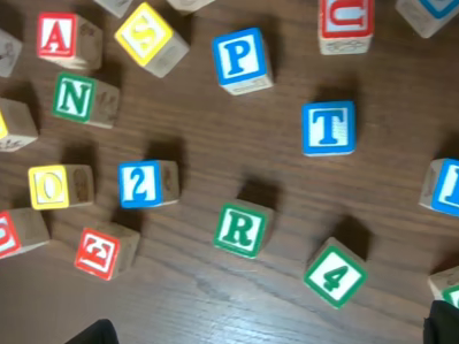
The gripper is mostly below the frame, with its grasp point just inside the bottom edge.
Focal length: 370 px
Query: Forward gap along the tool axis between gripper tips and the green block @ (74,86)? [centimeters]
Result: That'd be 19 cm.
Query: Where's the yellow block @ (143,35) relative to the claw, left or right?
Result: From what I can see, left.
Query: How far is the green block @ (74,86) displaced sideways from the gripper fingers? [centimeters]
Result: Something like 13 cm left.
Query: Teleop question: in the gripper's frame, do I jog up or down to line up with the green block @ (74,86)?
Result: In the gripper frame, the vertical direction toward the green block @ (74,86) is up.
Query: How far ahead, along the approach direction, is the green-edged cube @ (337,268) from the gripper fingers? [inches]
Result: Approx. 5 in.
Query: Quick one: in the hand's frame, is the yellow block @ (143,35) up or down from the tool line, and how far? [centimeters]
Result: The TCP, moving up or down in the end effector's frame to center on the yellow block @ (143,35), needs to go 7 cm up.
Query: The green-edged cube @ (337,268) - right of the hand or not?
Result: yes
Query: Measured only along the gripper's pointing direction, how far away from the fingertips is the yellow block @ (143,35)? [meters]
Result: I'd say 0.19 m.
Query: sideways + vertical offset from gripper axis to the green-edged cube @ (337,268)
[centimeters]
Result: The gripper should go 5 cm right and 6 cm down.
